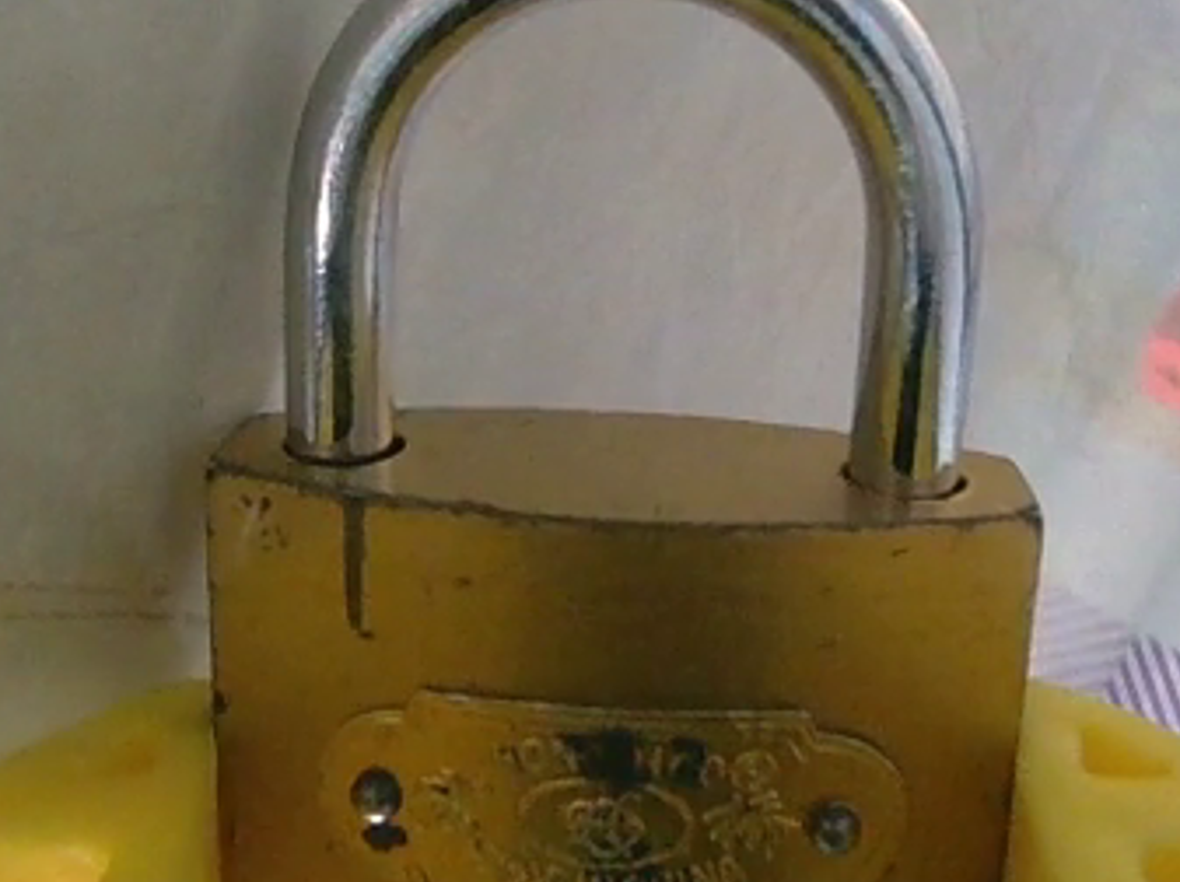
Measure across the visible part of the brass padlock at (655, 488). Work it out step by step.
Actual size ~ 4.7 cm
Opposite edges: (211, 488), (1024, 488)
Size in pixels = 1024 - 211 = 813 px
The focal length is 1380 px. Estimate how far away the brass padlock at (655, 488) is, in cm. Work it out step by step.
Depth = focal length * actual size / size in pixels = 1380 * 4.7 / 813 = 8.0 cm
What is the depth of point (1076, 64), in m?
0.194
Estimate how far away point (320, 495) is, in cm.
7.5
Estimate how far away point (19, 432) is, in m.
0.072
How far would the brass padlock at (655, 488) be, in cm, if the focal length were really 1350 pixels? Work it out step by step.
Depth = focal length * actual size / size in pixels = 1350 * 4.7 / 813 = 7.8 cm
